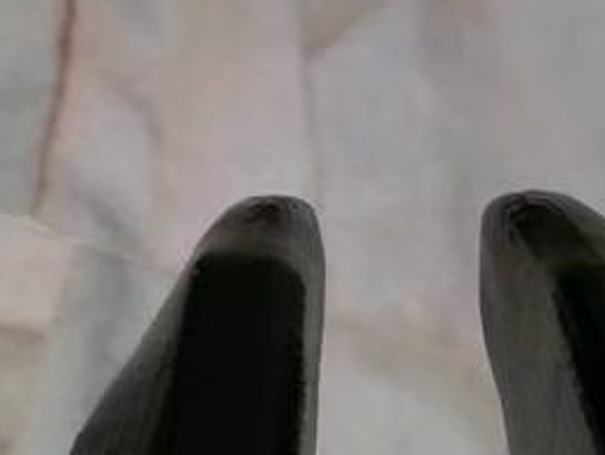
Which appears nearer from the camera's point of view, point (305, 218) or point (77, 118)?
point (305, 218)

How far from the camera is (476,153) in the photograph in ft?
2.23

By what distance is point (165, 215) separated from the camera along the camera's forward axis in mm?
724

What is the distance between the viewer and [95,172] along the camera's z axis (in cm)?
74.2

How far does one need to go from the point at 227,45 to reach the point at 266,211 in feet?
2.15

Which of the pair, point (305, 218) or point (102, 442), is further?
point (305, 218)

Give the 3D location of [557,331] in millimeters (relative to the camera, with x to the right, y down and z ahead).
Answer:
(19, 8, 71)

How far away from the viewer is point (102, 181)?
2.425ft

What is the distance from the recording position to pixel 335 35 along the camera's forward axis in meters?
0.71

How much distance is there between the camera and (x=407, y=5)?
700 millimetres

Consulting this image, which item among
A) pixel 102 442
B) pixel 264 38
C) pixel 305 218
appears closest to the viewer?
pixel 102 442

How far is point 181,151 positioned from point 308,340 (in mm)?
658

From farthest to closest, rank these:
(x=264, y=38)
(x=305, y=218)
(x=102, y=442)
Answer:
(x=264, y=38)
(x=305, y=218)
(x=102, y=442)

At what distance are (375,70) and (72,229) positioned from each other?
265 millimetres

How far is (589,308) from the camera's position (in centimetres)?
6.9

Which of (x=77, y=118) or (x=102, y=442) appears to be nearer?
(x=102, y=442)

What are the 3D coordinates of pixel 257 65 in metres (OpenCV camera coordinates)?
(-0.035, -0.126, 0.720)

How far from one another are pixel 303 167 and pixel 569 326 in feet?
2.09

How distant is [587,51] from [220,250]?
2.105ft

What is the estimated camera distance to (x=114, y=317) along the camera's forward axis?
725 millimetres

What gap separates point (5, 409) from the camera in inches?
29.00

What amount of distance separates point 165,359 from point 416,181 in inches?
24.62

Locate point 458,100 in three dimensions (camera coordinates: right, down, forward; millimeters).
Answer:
(115, -94, 685)
